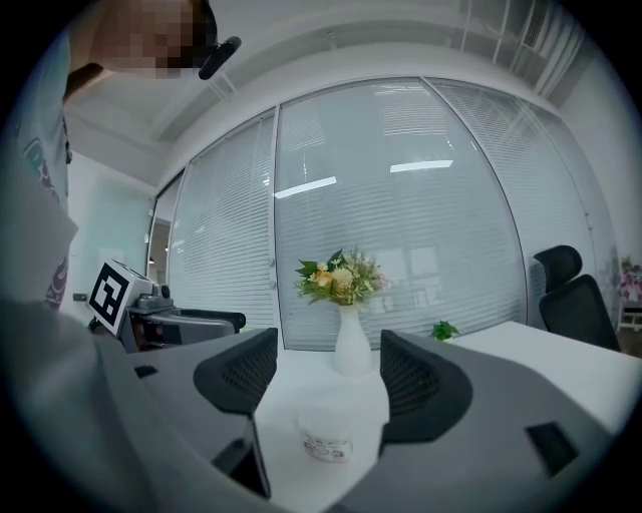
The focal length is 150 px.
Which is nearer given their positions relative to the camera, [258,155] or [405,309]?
[405,309]

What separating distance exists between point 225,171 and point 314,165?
2.325ft

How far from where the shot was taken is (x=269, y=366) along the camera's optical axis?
79 millimetres

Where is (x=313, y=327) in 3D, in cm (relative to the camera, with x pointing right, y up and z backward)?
(-4.6, -26.4, -55.6)

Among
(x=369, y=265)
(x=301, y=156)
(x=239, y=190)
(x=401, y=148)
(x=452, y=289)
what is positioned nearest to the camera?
(x=369, y=265)

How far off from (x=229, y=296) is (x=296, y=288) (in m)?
0.40

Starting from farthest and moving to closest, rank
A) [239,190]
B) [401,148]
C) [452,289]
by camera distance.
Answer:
[239,190] > [401,148] > [452,289]

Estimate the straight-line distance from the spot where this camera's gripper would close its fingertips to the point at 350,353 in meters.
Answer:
0.33

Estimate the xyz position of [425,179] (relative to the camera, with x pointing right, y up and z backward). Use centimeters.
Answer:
(41.0, 32.4, -51.0)

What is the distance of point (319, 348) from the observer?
0.54m

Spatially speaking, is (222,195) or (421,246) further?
(222,195)

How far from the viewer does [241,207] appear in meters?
0.75

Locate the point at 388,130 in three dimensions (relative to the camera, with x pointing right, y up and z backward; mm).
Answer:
(310, 630, -578)

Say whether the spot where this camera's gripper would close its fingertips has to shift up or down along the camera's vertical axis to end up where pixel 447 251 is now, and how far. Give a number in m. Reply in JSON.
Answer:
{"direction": "up", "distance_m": 0.079}

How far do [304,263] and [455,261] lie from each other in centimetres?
53.5

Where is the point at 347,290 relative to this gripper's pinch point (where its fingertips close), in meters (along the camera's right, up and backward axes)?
(0.059, -0.020, -0.243)

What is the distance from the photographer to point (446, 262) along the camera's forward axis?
459mm

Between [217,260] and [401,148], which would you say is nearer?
[401,148]

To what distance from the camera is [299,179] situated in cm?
66.2

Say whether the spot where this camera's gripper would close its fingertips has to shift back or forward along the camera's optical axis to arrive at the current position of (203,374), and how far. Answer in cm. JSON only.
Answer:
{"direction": "back", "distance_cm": 6.9}

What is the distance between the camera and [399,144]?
1.825 ft

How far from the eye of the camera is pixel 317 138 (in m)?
0.68

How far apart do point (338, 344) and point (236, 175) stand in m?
1.07

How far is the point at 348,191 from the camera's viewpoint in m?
0.59

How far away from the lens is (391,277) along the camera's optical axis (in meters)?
0.51

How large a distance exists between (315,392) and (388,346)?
1.146 feet

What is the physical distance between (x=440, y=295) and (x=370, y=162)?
23.64 inches
